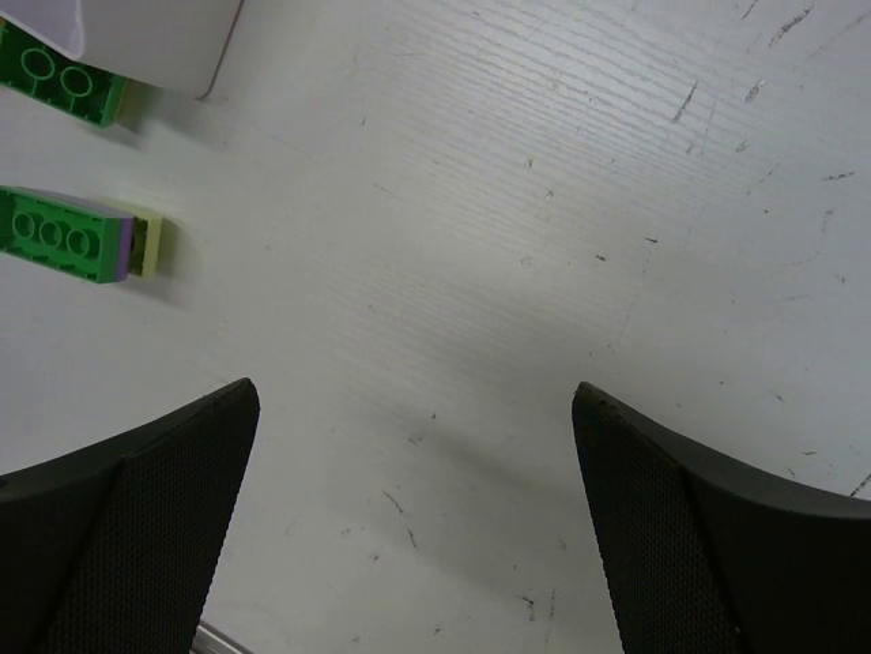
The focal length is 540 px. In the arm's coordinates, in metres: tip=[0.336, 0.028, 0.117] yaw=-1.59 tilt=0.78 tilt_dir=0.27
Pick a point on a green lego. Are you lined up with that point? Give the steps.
Green lego: pixel (86, 91)
Where the gripper would land if lowered straight down: (485, 337)
Gap right in the picture ≈ -0.195 m
Gap up in the picture ≈ 0.117 m
Picture right, in the arm's axes = (cos(yaw), sin(yaw)) = (cos(-1.59), sin(-1.59)) = (-0.019, -1.000)
Picture up, in the arm's axes = (-sin(yaw), cos(yaw)) = (1.000, -0.019)
Move = gap right × picture right + gap up × picture up = -0.195 × (-0.019, -1.000) + 0.117 × (1.000, -0.019) = (0.121, 0.193) m
New position = tip + move = (0.336, 0.028) + (0.121, 0.193) = (0.457, 0.221) m
Length of the move = √(0.121² + 0.193²) = 0.228 m
Lined up (within 0.02 m)? 0.228 ≥ 0.02, so no
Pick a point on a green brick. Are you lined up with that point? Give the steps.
Green brick: pixel (59, 235)
Where the gripper would land if lowered straight down: (485, 337)
Gap right in the picture ≈ -0.204 m
Gap up in the picture ≈ 0.048 m
Picture right, in the arm's axes = (cos(yaw), sin(yaw)) = (cos(-1.59), sin(-1.59)) = (-0.019, -1.000)
Picture up, in the arm's axes = (-sin(yaw), cos(yaw)) = (1.000, -0.019)
Move = gap right × picture right + gap up × picture up = -0.204 × (-0.019, -1.000) + 0.048 × (1.000, -0.019) = (0.052, 0.203) m
New position = tip + move = (0.336, 0.028) + (0.052, 0.203) = (0.388, 0.231) m
Length of the move = √(0.052² + 0.203²) = 0.210 m
Lined up (within 0.02 m)? 0.210 ≥ 0.02, so no
